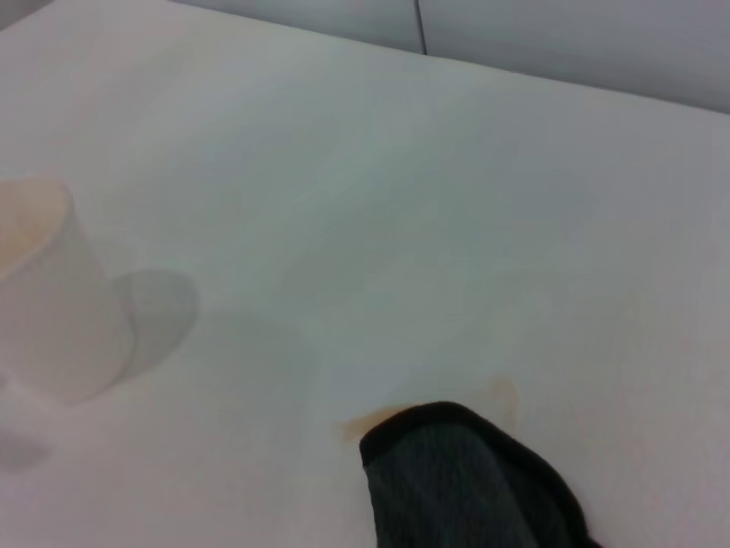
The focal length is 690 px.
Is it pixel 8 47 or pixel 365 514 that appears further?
pixel 8 47

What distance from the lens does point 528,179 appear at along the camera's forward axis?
0.362 metres

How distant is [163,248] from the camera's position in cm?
38.4

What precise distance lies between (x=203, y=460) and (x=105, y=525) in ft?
0.140

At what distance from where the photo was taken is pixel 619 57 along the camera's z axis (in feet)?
1.311

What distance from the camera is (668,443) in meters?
0.248

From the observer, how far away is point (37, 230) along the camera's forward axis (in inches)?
12.32

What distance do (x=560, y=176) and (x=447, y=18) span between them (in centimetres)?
16.1

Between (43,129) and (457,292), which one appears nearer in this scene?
(457,292)

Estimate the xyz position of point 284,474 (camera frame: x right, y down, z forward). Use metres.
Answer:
(-0.034, 0.077, 0.270)

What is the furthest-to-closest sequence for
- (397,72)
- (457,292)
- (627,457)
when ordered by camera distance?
(397,72)
(457,292)
(627,457)

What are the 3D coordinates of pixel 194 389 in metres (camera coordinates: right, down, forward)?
(-0.079, 0.051, 0.309)

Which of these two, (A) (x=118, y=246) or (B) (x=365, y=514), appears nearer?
(B) (x=365, y=514)

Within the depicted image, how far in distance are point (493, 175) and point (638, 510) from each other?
7.55 inches

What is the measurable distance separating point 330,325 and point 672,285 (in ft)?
0.492

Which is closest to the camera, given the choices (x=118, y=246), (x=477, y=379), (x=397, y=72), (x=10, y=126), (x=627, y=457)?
(x=627, y=457)

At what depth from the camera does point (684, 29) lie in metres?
0.366

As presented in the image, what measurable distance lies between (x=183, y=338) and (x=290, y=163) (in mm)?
135

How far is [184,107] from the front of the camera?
1.611ft

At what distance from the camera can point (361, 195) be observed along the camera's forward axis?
0.381 m

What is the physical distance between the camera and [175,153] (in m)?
0.450

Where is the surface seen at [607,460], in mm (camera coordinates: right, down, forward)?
(84, 66, 248)

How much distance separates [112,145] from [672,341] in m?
0.374
